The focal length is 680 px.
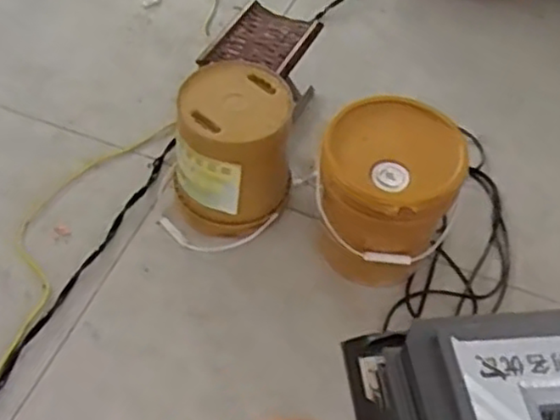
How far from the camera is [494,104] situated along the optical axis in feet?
7.237

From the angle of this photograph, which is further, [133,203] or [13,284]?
[133,203]

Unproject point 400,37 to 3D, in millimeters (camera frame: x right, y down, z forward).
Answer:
(402, -580, 2282)

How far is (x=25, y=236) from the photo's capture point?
1643mm

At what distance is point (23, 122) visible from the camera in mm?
1810

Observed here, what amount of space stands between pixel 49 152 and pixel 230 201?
0.572 metres

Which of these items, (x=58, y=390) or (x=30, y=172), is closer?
(x=58, y=390)

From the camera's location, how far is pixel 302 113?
202.4 cm

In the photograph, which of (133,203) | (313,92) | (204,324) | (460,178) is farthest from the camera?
(313,92)

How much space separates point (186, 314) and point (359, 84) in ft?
3.174

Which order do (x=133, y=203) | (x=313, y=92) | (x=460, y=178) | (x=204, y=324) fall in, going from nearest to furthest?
(x=460, y=178), (x=204, y=324), (x=133, y=203), (x=313, y=92)

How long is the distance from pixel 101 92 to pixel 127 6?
27.9 centimetres

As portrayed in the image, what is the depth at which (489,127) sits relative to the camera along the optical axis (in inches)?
84.11

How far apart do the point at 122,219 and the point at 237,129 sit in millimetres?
448

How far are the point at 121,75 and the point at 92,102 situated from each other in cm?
12.3

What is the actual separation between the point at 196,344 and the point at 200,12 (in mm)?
1181

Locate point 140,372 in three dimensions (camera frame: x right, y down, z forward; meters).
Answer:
(-0.319, 0.369, 1.537)

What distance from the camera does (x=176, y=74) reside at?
2.122 meters

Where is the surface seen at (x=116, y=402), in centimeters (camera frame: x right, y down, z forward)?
(-36.3, 42.5, 149.8)

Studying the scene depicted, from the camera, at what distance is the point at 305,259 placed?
167.4 cm

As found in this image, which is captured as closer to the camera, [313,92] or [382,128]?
[382,128]

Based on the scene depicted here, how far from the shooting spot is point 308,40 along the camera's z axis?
187.2cm

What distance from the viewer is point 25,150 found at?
182.0 centimetres
